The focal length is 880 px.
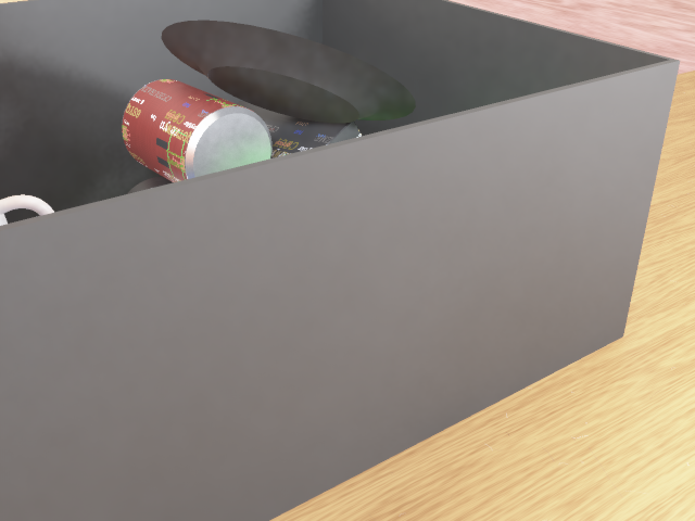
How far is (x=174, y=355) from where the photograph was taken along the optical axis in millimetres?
414

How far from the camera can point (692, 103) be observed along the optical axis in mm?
1231

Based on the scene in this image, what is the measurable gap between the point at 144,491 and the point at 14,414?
91mm

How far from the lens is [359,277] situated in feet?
1.553

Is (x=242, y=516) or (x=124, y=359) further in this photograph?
(x=242, y=516)

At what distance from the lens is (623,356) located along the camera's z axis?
665mm

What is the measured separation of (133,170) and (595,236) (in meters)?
0.429

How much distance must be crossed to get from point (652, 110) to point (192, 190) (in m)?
0.348

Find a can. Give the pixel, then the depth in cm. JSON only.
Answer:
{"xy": [191, 131], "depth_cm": 61.5}

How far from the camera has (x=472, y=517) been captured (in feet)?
1.682

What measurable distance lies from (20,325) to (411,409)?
0.879 feet

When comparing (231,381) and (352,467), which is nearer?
(231,381)

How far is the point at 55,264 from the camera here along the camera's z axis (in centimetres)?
35.7

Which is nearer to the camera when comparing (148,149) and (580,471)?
(580,471)

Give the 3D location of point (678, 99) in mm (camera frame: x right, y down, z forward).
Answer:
(471, -230, 1247)

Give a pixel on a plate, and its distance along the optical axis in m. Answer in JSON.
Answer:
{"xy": [288, 73], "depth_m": 0.594}

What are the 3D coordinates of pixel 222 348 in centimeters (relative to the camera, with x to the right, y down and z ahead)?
(-6.2, 4.4, 43.1)

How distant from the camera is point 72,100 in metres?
0.750

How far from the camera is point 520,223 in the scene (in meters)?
0.546
